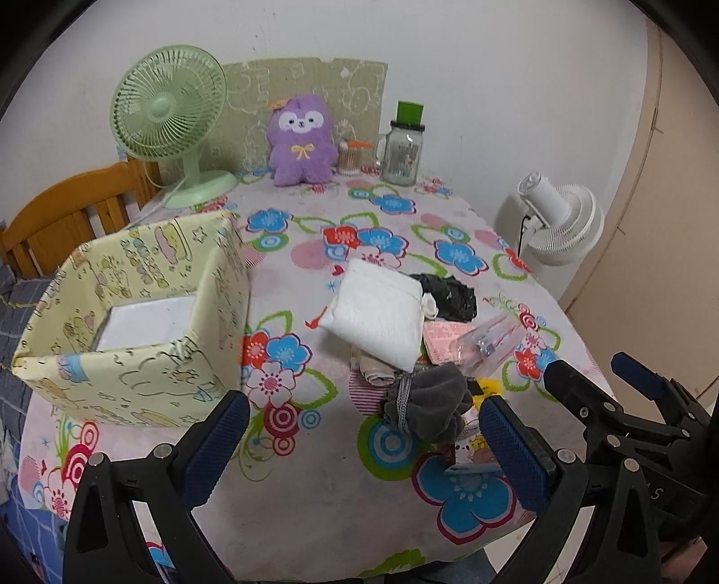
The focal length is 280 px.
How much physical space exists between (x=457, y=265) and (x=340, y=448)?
27.6 cm

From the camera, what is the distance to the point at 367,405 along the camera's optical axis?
20.8 cm

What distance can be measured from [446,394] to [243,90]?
2.257 feet

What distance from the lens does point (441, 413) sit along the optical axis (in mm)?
158

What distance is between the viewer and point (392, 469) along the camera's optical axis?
17.3cm

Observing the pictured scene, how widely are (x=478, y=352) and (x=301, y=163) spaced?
466mm

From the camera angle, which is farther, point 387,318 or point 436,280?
point 436,280

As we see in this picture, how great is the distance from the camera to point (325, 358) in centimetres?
23.5

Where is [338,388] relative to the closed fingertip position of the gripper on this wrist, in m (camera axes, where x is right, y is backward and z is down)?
(-0.019, -0.085, 0.025)

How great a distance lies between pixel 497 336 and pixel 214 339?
0.217 metres

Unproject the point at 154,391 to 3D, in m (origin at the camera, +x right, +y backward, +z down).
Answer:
(-0.120, -0.122, 0.045)

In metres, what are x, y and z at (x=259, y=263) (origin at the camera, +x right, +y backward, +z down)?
(-0.125, -0.317, -0.062)

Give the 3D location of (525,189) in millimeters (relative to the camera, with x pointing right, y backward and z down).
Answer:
(449, -612, -343)

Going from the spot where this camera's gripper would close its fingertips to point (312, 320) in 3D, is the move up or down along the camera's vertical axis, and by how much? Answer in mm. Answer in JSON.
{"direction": "up", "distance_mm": 28}

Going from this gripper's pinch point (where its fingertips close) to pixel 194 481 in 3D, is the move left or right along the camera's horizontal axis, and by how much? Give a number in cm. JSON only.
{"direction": "left", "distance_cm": 4.9}

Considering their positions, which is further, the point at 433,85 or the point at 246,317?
the point at 433,85

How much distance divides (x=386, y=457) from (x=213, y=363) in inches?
5.23

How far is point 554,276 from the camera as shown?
1.066m

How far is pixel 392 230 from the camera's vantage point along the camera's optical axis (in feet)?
1.308

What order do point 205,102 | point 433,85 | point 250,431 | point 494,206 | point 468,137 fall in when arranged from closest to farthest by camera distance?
1. point 250,431
2. point 205,102
3. point 433,85
4. point 468,137
5. point 494,206

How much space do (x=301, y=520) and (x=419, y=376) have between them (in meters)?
0.129

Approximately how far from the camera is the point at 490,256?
38.3 centimetres

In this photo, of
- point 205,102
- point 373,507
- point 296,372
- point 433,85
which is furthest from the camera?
point 433,85

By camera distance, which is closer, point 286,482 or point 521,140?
point 286,482

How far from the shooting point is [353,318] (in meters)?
0.176

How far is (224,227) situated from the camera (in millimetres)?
191

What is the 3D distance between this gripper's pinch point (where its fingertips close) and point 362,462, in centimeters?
8.4
